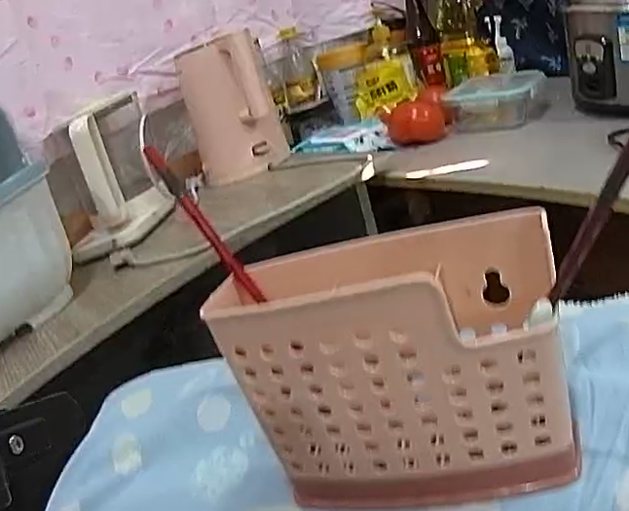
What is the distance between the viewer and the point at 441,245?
1.078 ft

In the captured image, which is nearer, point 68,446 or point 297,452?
point 68,446

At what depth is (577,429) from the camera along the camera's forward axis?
1.085ft

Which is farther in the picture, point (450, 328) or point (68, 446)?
point (450, 328)

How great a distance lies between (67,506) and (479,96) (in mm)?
792

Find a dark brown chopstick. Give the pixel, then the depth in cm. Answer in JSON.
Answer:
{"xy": [601, 202], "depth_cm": 23.4}

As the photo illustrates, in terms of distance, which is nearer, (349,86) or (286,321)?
(286,321)

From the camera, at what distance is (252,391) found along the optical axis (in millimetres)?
343

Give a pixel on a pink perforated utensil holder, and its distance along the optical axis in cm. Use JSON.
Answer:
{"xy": [401, 397], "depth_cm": 30.3}

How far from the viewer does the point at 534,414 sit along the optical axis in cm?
29.1

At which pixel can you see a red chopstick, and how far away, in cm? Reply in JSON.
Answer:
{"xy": [206, 232], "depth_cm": 36.7}

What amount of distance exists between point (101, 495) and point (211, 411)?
118 mm

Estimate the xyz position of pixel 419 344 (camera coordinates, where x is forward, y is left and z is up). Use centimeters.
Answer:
(28.6, -5.1, -4.3)

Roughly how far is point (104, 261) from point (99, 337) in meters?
0.256

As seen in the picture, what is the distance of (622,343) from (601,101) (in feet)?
2.048

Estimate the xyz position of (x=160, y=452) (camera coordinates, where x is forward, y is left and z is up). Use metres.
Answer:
(0.470, 0.132, -0.151)

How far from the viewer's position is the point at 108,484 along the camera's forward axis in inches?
18.10

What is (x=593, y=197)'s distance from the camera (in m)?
0.609

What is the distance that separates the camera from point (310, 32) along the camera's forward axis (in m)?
1.226

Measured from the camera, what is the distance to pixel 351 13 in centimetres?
125.9
